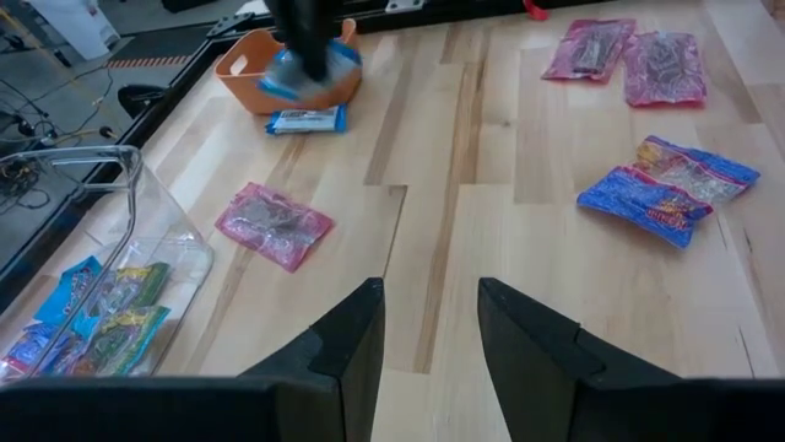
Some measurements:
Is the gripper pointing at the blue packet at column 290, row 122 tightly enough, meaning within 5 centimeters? no
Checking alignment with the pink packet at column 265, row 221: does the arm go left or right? left
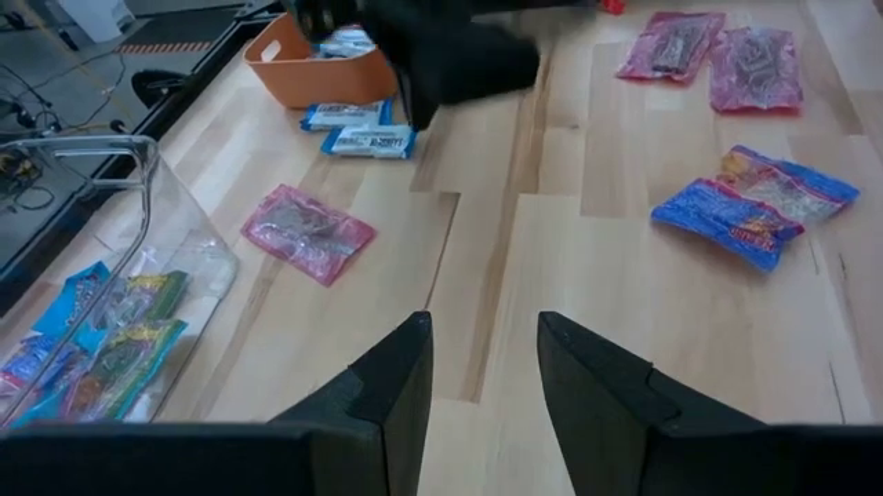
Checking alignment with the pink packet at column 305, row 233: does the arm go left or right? left
